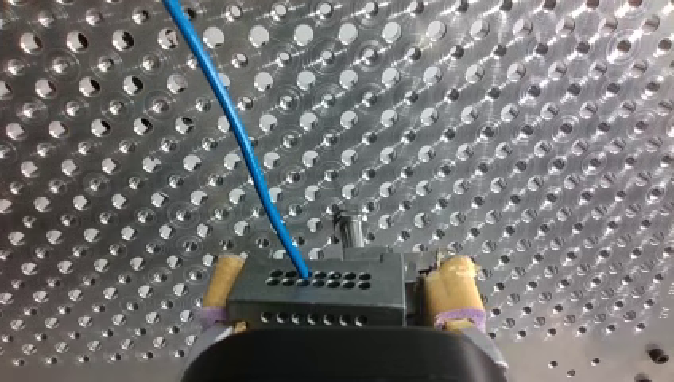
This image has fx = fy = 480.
Operator: For this photo, is the dark connector at [318, 293] or the spot at [166, 40] closer to the camera?
Robot: dark connector at [318, 293]
Operator: Looking at this photo, would you say the spot at [80, 292] is nearer to the camera than the spot at [67, 105]?
Robot: Nope.
Operator: Compute the depth of the spot at [374, 309] in camera coordinates. Give it in centimeters. Number only.
Robot: 11.0
